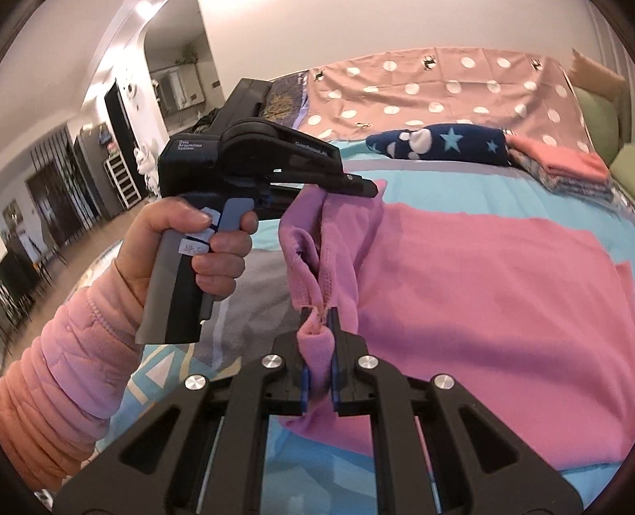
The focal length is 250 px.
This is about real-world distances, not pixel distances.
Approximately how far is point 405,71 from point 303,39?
67.4 centimetres

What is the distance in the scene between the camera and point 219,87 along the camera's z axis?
277.3cm

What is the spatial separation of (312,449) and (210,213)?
164 millimetres

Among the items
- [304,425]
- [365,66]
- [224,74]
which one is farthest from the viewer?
[224,74]

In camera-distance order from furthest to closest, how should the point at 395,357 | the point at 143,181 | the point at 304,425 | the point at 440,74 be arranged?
the point at 143,181
the point at 440,74
the point at 395,357
the point at 304,425

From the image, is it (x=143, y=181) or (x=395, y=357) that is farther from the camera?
(x=143, y=181)

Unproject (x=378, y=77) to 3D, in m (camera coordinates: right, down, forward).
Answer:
(0.293, -0.857, 0.918)

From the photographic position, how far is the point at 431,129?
45.9 cm

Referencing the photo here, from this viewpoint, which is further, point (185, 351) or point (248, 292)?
point (248, 292)

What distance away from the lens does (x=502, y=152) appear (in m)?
0.36

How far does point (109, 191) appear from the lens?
289.0cm

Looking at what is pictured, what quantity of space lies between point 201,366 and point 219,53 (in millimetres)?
2109

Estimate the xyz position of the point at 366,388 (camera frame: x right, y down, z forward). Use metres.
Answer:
(0.016, 0.043, 0.072)

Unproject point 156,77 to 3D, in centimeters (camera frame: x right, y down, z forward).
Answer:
(-227.1, -251.5, 219.3)

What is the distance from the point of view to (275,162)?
0.15 m

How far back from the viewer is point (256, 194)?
169 millimetres

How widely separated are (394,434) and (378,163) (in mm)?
506

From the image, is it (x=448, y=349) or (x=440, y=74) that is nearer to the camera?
(x=448, y=349)

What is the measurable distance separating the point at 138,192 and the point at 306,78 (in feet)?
11.88

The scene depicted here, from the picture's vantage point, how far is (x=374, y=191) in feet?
0.72

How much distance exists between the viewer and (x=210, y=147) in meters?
0.13

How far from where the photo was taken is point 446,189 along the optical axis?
32.3 cm

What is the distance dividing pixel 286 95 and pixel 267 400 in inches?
57.15
